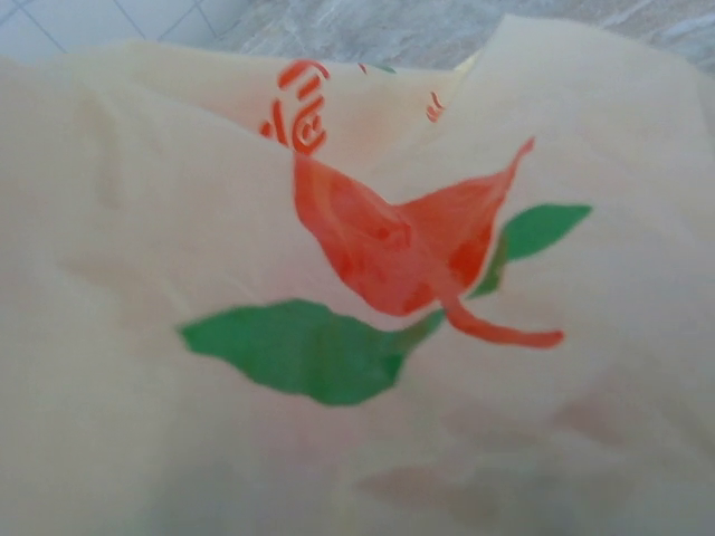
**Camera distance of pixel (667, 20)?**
Somewhere near 28.2 cm.

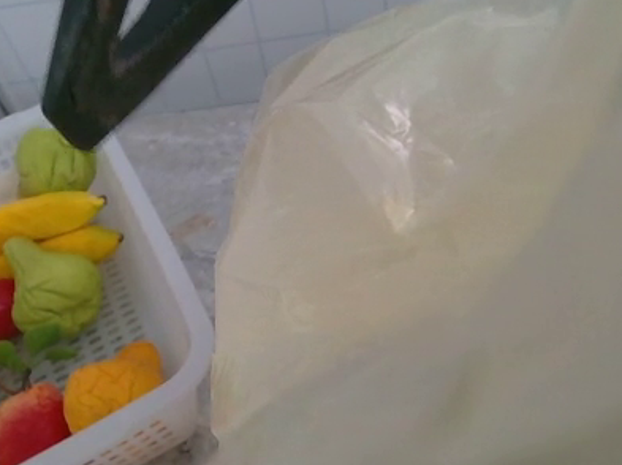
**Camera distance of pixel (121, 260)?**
Somewhere near 48.2 cm.

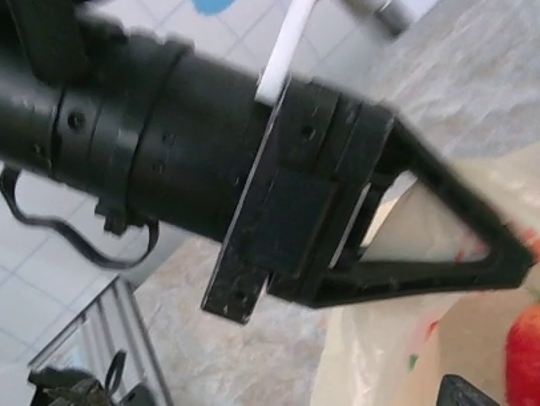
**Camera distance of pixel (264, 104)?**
Somewhere near 15.2 cm.

